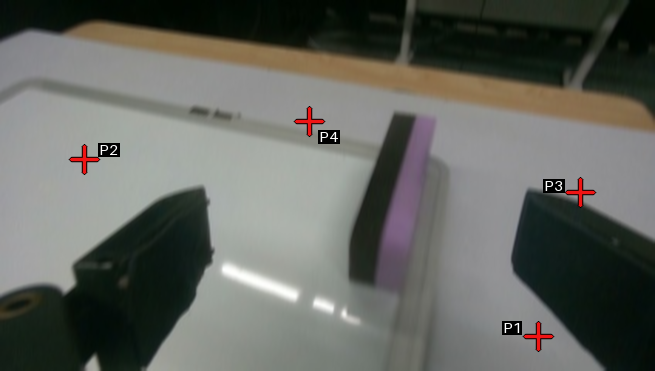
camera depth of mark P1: 18 centimeters.
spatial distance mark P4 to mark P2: 19 centimeters.
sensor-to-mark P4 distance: 32 centimeters.
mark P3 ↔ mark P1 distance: 13 centimeters.
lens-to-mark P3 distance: 25 centimeters.
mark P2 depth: 27 centimeters.
